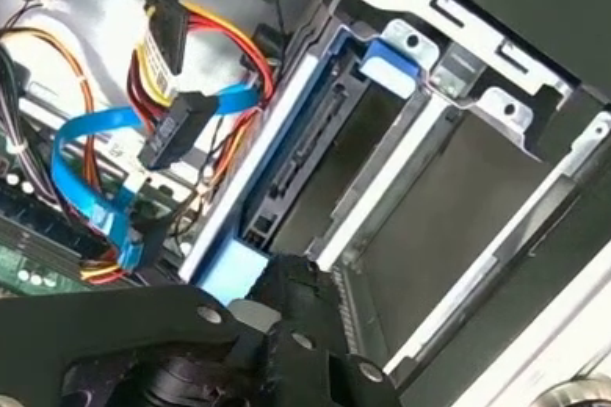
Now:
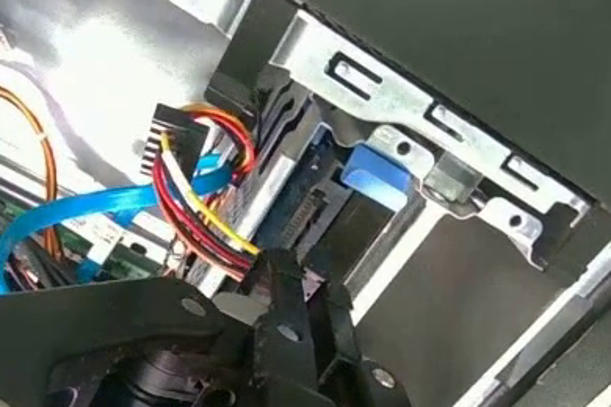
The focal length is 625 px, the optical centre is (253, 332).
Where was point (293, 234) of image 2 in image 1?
[316, 127]
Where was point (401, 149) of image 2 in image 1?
[411, 42]
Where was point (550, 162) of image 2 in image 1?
[537, 43]
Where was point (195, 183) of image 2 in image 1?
[222, 108]
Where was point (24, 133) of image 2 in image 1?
[64, 78]
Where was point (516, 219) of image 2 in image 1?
[510, 108]
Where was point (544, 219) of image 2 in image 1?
[534, 105]
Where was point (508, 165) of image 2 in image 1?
[502, 49]
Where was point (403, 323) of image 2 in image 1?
[411, 249]
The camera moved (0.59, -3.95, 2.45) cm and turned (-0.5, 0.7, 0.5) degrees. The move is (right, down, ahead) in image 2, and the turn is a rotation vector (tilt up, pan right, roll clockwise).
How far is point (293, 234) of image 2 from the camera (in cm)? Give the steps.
In image 1: (316, 127)
Lens distortion: small
Without the rotation = (316, 127) rotated by (0.5, -0.7, -0.5) degrees = (307, 121)
Disparity in y = 121 - 234 = -113 px
Pixels from centre = 121 - 332 = -211 px
Depth = (focal length * move down - pixels from centre * move ahead) / disparity = (625 * (-3.95) - (-211) * 2.45) / (-113) = (-2468.75 - (-516.95)) / (-113) = -1951.8 / (-113) = 17.3 cm
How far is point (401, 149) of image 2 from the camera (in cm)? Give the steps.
In image 1: (411, 42)
Lens distortion: small
Without the rotation = (411, 42) rotated by (0.5, -0.7, -0.5) degrees = (401, 35)
Disparity in y = 35 - 149 = -114 px
Pixels from centre = 35 - 332 = -297 px
Depth = (focal length * move down - pixels from centre * move ahead) / disparity = (625 * (-3.95) - (-297) * 2.45) / (-114) = (-2468.75 - (-727.65)) / (-114) = -1741.1 / (-114) = 15.3 cm
